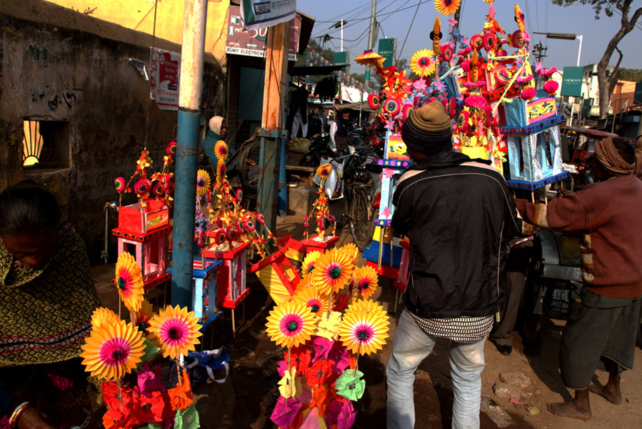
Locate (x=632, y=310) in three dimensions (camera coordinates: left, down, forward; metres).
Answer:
(-2.08, 0.64, 3.16)

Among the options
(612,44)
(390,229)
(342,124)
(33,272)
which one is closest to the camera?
(33,272)

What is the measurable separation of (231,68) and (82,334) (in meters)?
8.88

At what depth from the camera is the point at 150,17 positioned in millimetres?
9841

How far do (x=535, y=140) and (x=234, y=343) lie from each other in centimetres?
293

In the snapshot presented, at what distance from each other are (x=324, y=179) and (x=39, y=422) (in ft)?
9.16

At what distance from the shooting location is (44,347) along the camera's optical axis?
69.0 inches

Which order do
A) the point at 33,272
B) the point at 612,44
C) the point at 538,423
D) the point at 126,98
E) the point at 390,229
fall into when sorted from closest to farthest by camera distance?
the point at 33,272 < the point at 538,423 < the point at 390,229 < the point at 126,98 < the point at 612,44

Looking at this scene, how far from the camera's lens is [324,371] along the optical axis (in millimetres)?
2301

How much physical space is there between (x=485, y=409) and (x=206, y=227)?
7.82ft

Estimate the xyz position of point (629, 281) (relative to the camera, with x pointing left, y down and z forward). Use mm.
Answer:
(-1913, 414, 2926)

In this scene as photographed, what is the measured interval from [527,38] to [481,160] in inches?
79.7

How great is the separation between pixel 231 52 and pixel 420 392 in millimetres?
7562

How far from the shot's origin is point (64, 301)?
1.79 m

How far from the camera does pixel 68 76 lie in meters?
5.14

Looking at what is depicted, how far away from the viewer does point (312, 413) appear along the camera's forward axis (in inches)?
90.6

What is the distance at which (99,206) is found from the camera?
19.2 feet

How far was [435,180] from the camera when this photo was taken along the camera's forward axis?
2242 mm

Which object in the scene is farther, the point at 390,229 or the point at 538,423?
the point at 390,229

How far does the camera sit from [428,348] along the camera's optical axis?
247 centimetres

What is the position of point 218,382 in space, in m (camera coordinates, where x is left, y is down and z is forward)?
(0.58, 0.95, 2.73)

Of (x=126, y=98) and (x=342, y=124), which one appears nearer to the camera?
(x=126, y=98)
